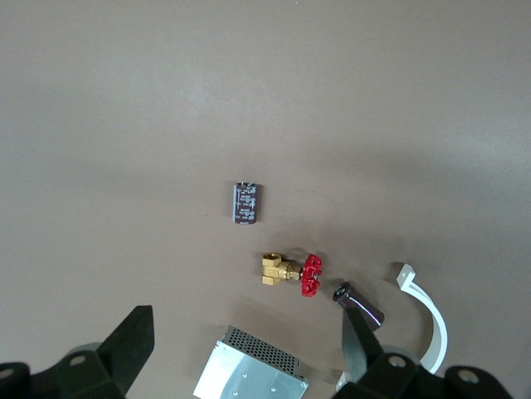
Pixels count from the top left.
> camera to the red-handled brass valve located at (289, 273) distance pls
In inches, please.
15.4in
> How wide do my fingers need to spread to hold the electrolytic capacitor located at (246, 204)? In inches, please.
1.1in
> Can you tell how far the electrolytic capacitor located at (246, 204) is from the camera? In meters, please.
0.380m
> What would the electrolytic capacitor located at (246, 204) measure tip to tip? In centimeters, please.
4.9cm
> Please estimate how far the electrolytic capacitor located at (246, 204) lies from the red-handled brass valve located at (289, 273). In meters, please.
0.100m
